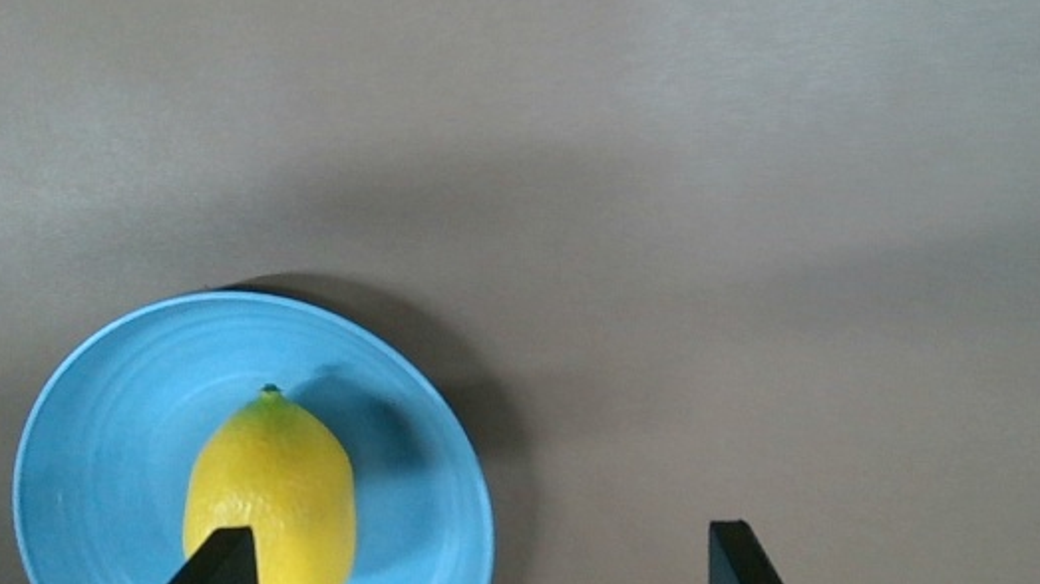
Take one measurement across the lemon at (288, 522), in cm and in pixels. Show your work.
Physical size ≈ 7.3 cm
Endpoints: (207, 443), (346, 579)
Apparent size = √((346 − 207)² + (579 − 443)²) = 194 px
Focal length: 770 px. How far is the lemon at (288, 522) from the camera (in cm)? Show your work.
Distance from the camera = focal length × physical size / apparent size = 770 × 7.3 / 194 = 29.0 cm
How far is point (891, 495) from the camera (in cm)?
31.5
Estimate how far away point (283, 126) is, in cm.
30.5
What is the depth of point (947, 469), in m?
0.31
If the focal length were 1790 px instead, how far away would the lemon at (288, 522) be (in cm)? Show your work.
Distance from the camera = focal length × physical size / apparent size = 1790 × 7.3 / 194 = 67.4 cm
